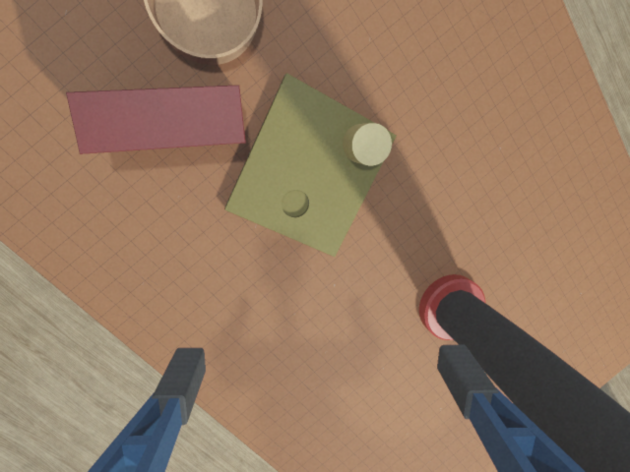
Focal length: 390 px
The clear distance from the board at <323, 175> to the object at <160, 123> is 1.2cm.
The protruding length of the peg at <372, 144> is 3.6cm.
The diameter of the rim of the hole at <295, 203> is 3.2cm.
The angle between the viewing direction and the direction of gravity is 19 deg.
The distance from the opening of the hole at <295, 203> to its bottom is 0.7cm.
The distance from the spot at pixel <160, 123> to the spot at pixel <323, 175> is 18.3cm.
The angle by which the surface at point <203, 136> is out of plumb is 90 deg.
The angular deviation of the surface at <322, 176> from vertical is 90 deg.
